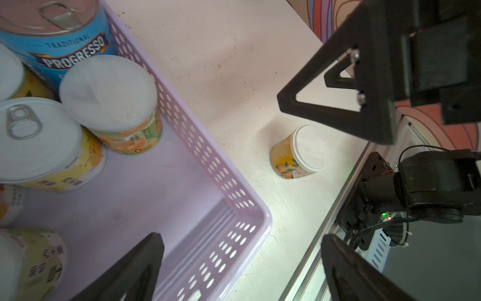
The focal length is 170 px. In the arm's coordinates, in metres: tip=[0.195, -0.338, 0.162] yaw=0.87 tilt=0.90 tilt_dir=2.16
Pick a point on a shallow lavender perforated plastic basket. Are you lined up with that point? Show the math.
Shallow lavender perforated plastic basket: at (177, 191)
Going straight down, the gripper lands at: (204, 230)
Error right in the picture ≈ -0.040 m
Error up in the picture ≈ 0.045 m
Picture right, in the arm's axes = (cos(yaw), sin(yaw)) = (cos(0.87), sin(0.87)) = (0.645, 0.764)
Picture up, in the arm's axes = (-sin(yaw), cos(yaw)) = (-0.764, 0.645)
Move = error right × picture right + error up × picture up = -0.040 × (0.645, 0.764) + 0.045 × (-0.764, 0.645) = (-0.060, -0.002) m
Target = tip + move = (0.195, -0.338) + (-0.060, -0.002) = (0.135, -0.340) m
Distance to move = √((-0.060)² + (-0.002)²) = 0.060 m
Lined up (within 0.02 m)? 0.060 ≥ 0.02, so no
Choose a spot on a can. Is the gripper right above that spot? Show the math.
Can: at (52, 155)
Going straight down, the gripper lands at: (204, 230)
Error right in the picture ≈ -0.146 m
Error up in the picture ≈ 0.060 m
Picture right, in the arm's axes = (cos(yaw), sin(yaw)) = (cos(0.87), sin(0.87)) = (0.645, 0.764)
Picture up, in the arm's axes = (-sin(yaw), cos(yaw)) = (-0.764, 0.645)
Move = error right × picture right + error up × picture up = -0.146 × (0.645, 0.764) + 0.060 × (-0.764, 0.645) = (-0.140, -0.073) m
Target = tip + move = (0.195, -0.338) + (-0.140, -0.073) = (0.055, -0.411) m
Distance to move = √((-0.140)² + (-0.073)²) = 0.158 m
Lined up (within 0.02 m)? 0.158 ≥ 0.02, so no
